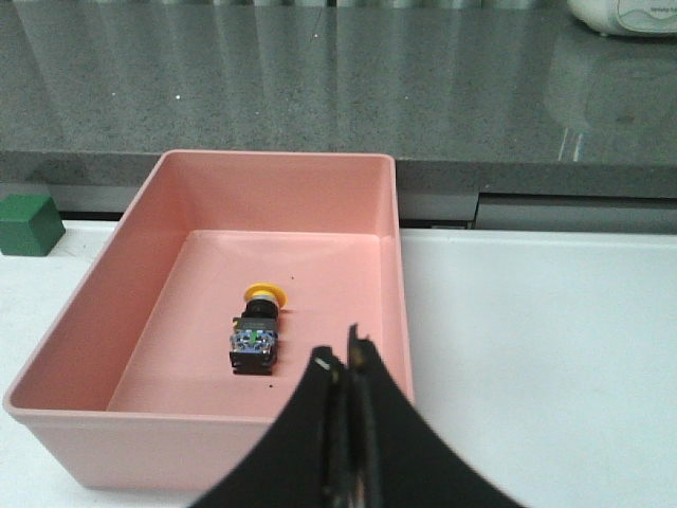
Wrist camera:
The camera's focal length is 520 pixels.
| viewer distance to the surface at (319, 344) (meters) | 0.47 |
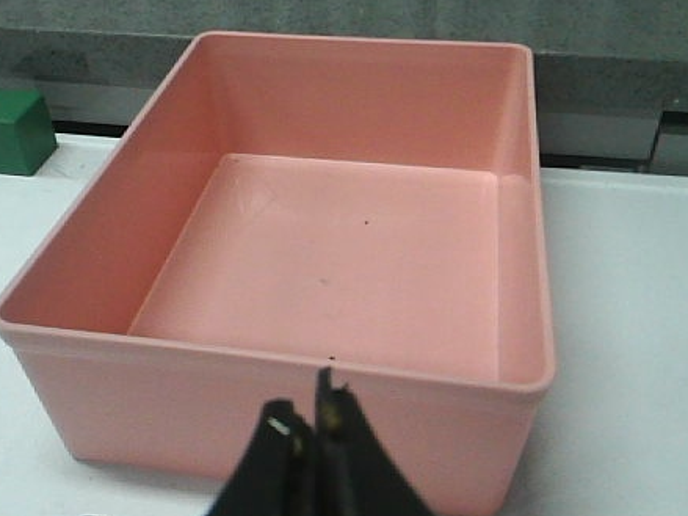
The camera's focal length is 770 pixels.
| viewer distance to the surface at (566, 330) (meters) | 0.47 |
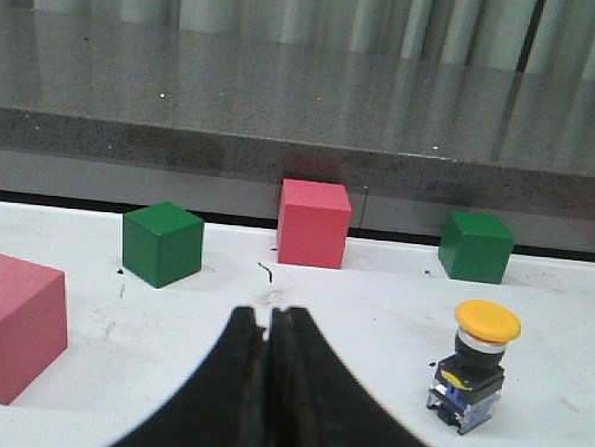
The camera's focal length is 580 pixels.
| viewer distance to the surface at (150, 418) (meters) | 0.07 |
